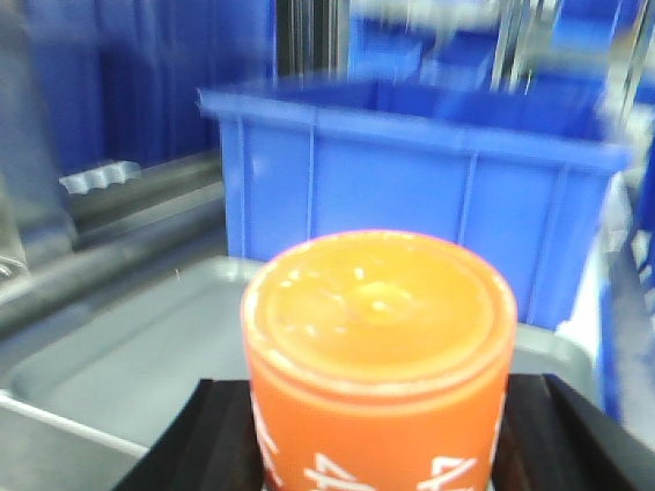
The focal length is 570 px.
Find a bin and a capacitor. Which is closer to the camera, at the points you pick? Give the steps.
Bin: at (405, 184), depth ≈ 47.5 cm
Capacitor: at (380, 349), depth ≈ 8.3 cm
Compare the depths: 8.3 < 47.5
Closer: capacitor
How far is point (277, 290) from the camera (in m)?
0.095
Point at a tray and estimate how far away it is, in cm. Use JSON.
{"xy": [115, 349], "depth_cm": 41.8}
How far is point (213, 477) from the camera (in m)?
0.083
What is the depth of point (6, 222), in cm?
43.4
